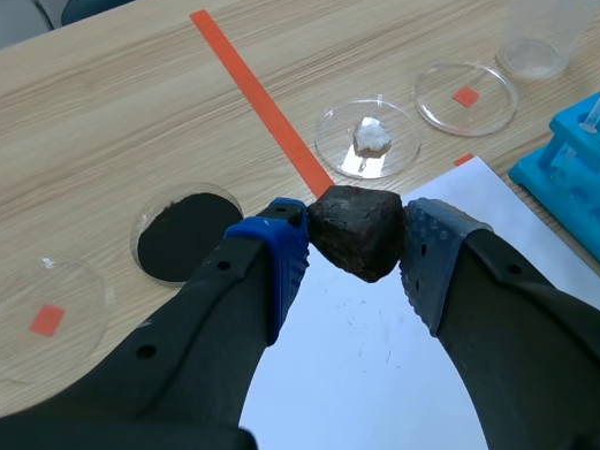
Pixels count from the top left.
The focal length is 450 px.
the spot at (276, 92) z distance from camera ... 428 mm
the white paper sheet at (403, 397) farther than the spot at (502, 421) by ... 184 mm
the spot at (504, 138) depth value ... 381 mm
distance from camera to the spot at (595, 211) ... 322 mm
